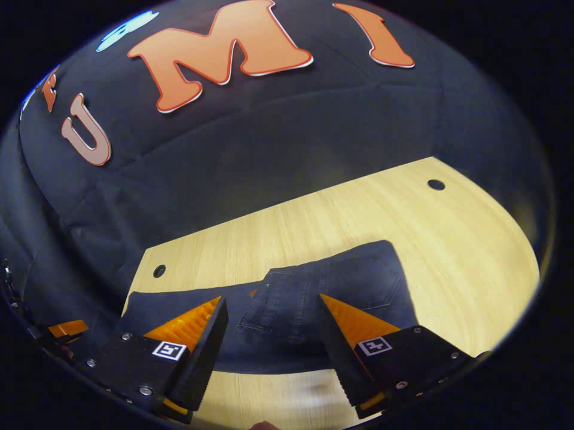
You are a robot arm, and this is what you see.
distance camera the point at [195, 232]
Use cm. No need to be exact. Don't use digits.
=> Sixty-two centimetres
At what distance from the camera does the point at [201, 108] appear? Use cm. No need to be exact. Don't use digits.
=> Thirty-two centimetres
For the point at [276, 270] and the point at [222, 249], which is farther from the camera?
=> The point at [222, 249]
